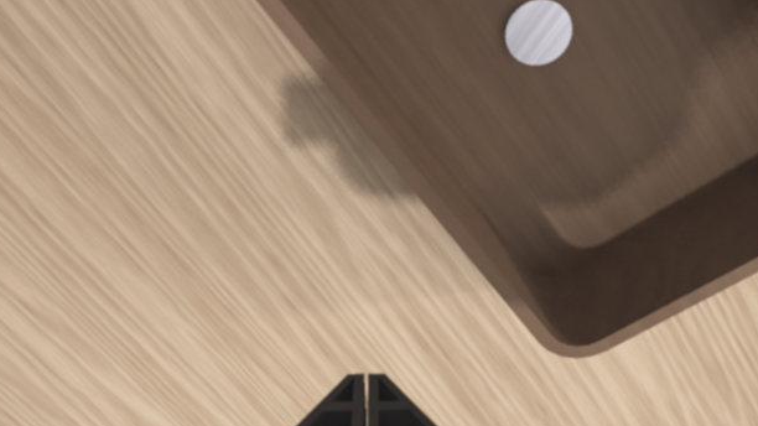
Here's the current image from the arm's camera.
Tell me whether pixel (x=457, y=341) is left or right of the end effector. right
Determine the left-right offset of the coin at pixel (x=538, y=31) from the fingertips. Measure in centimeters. 4.9 centimeters right
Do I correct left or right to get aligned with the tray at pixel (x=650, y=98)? right
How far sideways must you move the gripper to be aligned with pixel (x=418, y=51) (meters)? 0.014 meters right
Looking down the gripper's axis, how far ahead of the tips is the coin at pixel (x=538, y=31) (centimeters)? 7.0 centimeters
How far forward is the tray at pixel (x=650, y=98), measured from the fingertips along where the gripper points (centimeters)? 7.0 centimeters
